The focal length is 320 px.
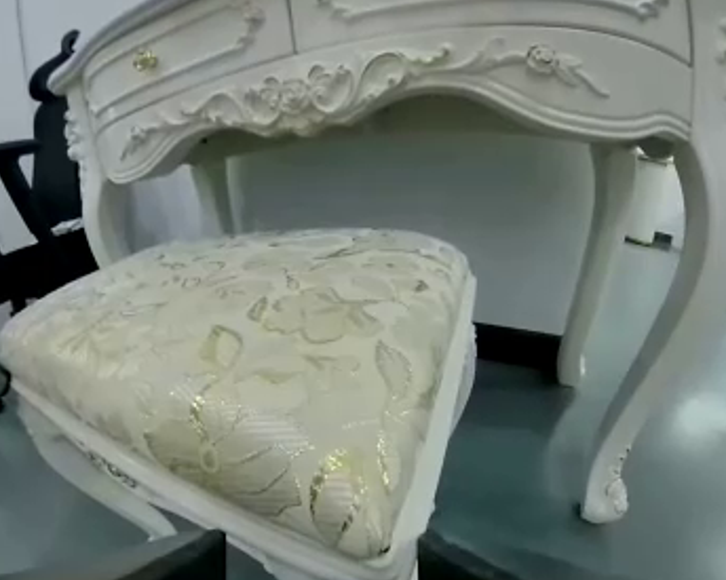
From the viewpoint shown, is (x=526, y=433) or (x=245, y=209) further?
(x=245, y=209)

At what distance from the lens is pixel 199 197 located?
0.817 metres

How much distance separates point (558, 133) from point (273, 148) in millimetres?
694

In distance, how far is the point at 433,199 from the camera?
2.466 ft

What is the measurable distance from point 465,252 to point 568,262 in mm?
238

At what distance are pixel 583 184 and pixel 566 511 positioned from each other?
0.636m

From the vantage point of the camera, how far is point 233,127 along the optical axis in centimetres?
38.7

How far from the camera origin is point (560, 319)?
0.744 m

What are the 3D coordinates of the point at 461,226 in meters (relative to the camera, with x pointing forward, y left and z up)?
(0.753, -0.225, 0.150)

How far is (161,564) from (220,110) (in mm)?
460

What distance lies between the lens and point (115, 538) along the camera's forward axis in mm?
330

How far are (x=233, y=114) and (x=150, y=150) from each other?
149mm

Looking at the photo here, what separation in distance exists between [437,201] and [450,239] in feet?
0.303

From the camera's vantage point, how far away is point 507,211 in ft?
2.331

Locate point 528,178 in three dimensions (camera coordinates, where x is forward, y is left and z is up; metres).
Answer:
(0.671, -0.350, 0.249)

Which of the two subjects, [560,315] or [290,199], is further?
[290,199]

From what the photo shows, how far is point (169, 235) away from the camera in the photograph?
1033 millimetres

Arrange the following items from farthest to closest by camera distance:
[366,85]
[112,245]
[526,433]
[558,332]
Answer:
[558,332] → [526,433] → [112,245] → [366,85]

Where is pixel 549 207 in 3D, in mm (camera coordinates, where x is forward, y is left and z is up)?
(677, -402, 192)

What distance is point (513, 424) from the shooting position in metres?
0.608

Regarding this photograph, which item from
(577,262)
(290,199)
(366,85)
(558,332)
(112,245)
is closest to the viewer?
(366,85)

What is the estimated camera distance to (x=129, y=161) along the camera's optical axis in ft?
1.384

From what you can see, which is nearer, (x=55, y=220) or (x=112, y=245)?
(x=112, y=245)
